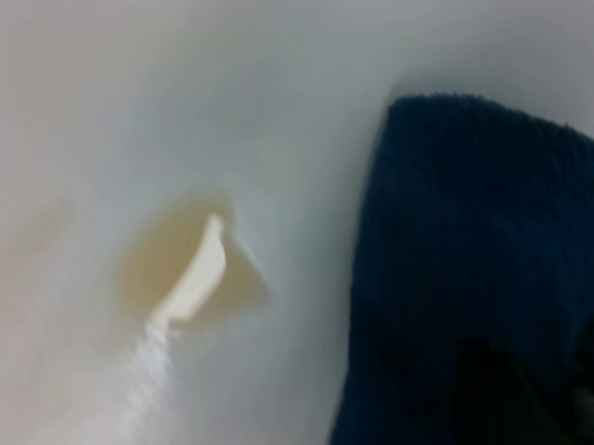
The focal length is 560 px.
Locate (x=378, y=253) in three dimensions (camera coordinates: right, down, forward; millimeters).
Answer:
(20, 6, 129)

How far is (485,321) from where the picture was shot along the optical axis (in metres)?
0.121

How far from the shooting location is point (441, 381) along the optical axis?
118mm

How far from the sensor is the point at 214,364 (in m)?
0.126

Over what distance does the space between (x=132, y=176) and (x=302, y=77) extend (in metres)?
0.042

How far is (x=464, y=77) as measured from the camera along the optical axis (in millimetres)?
126

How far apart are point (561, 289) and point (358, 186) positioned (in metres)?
0.048

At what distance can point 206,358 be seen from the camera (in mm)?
126

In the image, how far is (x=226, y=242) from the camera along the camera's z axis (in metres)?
0.124

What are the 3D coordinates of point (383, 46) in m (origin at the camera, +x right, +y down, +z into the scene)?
(0.020, -0.039, 0.122)

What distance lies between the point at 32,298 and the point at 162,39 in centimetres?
6.1

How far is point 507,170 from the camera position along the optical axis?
129 mm

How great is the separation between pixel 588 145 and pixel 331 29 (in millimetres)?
63

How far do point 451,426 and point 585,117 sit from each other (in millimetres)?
76

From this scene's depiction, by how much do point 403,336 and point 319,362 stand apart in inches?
0.79

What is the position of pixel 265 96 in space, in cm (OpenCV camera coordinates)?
(-0.6, -2.8, 12.0)

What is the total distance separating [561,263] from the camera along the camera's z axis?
0.122 metres

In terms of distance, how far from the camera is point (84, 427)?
4.88 inches
